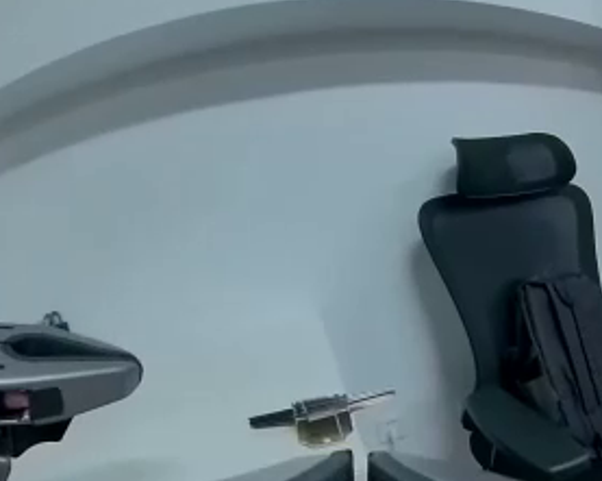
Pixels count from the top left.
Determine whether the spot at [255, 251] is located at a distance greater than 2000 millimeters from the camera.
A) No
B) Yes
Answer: A)
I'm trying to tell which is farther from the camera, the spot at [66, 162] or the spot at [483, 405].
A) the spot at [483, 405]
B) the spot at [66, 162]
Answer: B)
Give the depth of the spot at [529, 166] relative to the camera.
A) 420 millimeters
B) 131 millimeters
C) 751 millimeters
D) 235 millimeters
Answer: C)
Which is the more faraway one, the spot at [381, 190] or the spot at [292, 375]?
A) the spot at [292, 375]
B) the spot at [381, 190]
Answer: B)
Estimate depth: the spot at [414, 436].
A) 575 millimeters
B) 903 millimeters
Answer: B)
